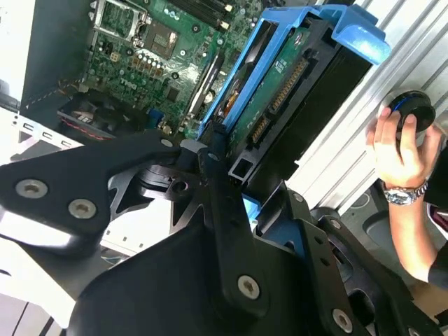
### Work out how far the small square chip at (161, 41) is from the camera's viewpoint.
0.401 metres

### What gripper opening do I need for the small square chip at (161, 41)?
0.042 metres

